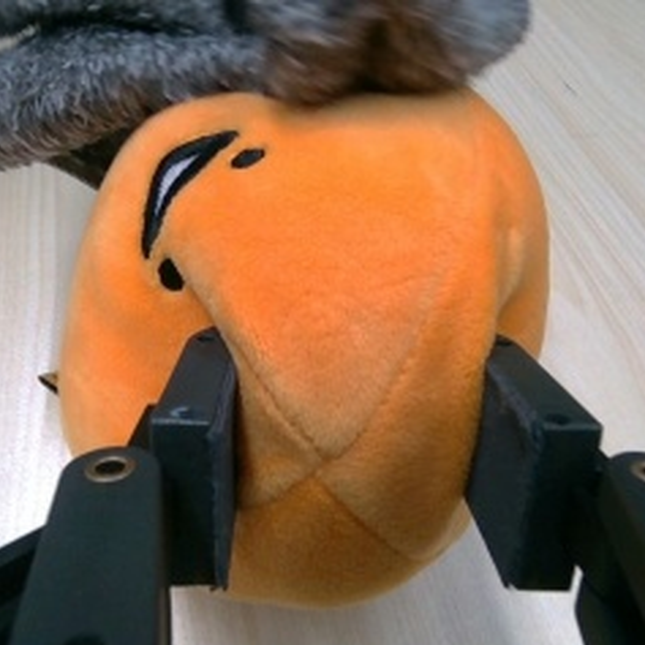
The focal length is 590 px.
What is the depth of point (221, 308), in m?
0.085
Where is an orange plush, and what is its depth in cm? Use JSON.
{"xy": [325, 229], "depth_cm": 8.4}
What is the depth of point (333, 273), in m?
0.082
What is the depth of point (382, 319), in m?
0.081
